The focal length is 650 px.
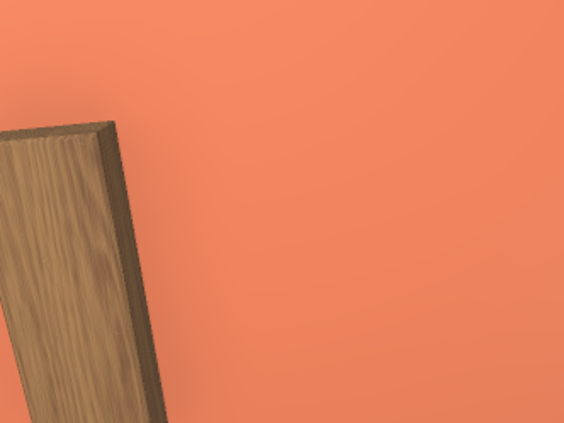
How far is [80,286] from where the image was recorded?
0.23 metres

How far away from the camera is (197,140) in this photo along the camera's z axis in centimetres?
24.7

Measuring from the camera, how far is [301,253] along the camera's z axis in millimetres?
260

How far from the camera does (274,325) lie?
0.885 ft

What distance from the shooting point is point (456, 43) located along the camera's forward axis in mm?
236

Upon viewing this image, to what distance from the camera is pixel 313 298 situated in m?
0.27

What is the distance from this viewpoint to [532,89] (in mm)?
240

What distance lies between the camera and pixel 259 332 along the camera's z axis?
0.888 feet
